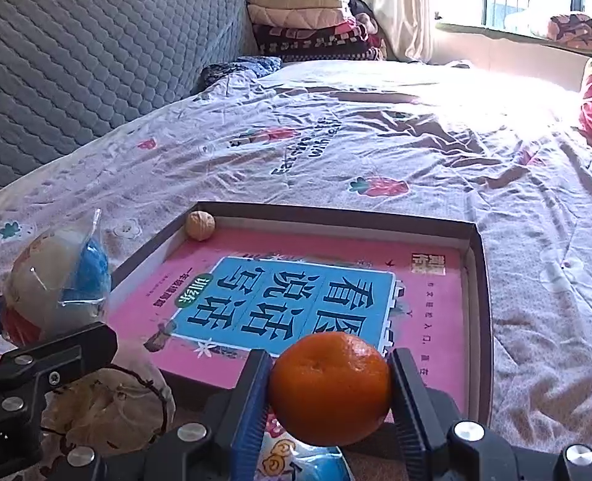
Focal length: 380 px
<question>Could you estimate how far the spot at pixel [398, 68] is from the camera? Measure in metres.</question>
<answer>Approximately 1.390 m.</answer>
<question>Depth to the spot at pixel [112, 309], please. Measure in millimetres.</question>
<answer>About 308 mm.</answer>
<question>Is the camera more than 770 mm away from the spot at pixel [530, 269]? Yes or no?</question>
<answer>No.</answer>
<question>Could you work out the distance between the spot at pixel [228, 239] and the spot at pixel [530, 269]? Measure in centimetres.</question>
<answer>That's roughly 30.9 cm.</answer>
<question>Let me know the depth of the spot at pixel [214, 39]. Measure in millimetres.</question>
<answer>It's about 1394 mm away.</answer>
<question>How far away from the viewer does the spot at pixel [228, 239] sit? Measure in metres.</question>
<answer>Its depth is about 0.403 m.</answer>
